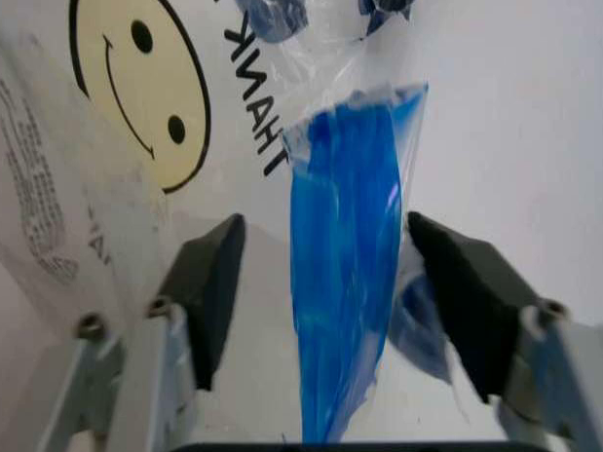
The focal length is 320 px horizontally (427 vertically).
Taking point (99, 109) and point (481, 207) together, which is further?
point (99, 109)

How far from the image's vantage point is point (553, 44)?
0.842 feet

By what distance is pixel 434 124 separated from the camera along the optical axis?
0.272m

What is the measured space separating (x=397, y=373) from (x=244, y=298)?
146 millimetres

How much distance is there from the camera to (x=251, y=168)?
0.982 ft

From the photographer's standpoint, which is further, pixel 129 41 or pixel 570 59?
pixel 129 41

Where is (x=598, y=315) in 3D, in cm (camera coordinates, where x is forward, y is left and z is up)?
(24.6, -22.9, -5.2)

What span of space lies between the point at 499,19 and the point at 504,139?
75 mm

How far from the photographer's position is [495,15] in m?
0.265

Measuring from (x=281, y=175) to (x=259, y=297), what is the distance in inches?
3.45

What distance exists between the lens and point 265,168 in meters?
0.298

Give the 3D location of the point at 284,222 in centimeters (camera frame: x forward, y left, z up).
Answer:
(29.4, 1.6, 0.2)

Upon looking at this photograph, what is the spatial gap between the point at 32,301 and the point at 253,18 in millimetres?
327

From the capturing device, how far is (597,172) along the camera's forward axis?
24.8cm

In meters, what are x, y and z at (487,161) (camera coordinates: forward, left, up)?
(0.263, -0.154, 0.040)

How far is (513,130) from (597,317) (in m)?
0.125

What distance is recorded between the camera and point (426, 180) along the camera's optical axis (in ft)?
0.891

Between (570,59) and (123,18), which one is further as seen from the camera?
(123,18)

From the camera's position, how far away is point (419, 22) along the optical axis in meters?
0.275

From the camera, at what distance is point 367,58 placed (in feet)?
0.929

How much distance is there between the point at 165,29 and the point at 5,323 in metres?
0.304
